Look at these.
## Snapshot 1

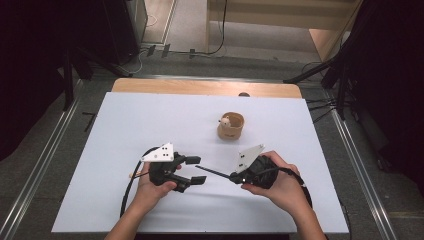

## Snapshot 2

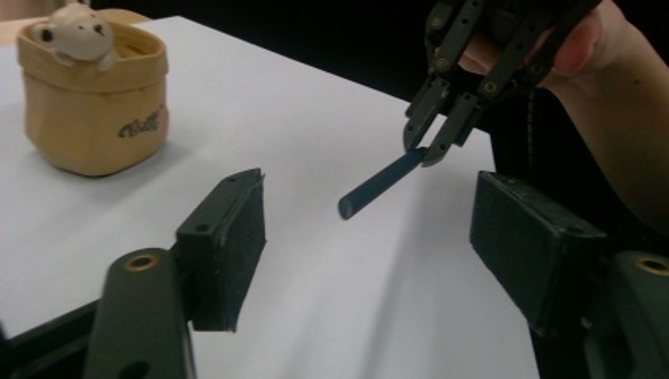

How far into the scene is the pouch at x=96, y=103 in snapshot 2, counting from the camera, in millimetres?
197 mm
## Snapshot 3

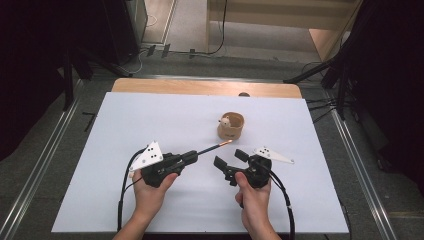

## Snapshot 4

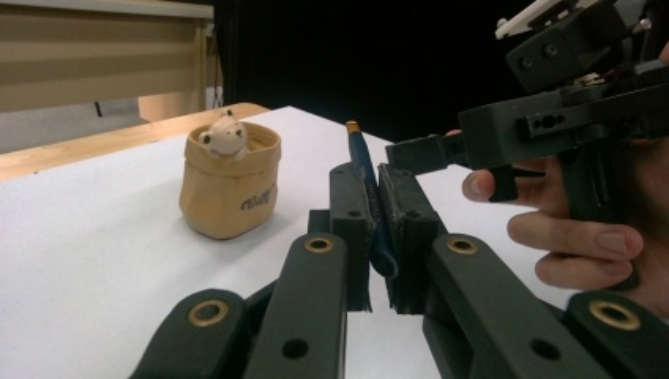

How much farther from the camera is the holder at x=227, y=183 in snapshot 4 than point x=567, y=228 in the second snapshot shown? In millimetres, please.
192 mm
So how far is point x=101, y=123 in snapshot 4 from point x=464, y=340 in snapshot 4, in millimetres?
2456 mm
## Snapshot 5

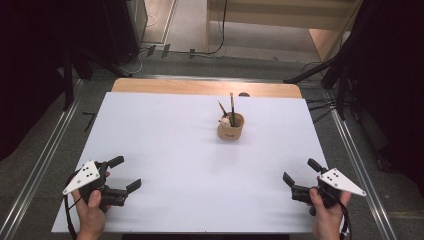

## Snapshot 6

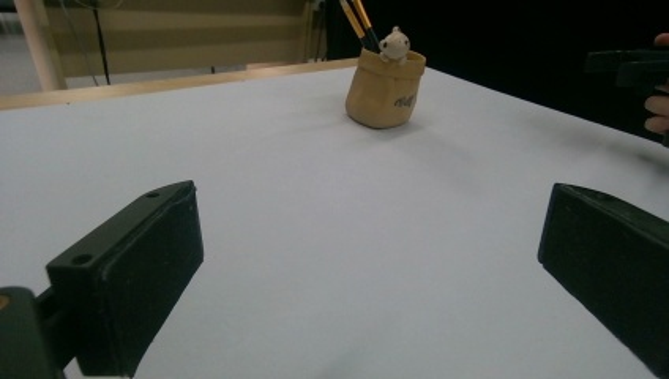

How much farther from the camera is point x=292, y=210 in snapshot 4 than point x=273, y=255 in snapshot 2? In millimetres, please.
127 mm
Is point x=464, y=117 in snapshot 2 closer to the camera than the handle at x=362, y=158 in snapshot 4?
Nope
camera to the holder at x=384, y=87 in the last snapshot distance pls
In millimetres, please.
368 mm
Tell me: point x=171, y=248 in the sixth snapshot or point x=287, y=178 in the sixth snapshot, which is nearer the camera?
Point x=171, y=248 in the sixth snapshot
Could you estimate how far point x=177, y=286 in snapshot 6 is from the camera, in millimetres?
78 mm
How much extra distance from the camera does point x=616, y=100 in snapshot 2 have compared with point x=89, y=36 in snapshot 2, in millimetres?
77 mm
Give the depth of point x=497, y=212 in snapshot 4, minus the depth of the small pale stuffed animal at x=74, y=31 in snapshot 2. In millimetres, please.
240 mm
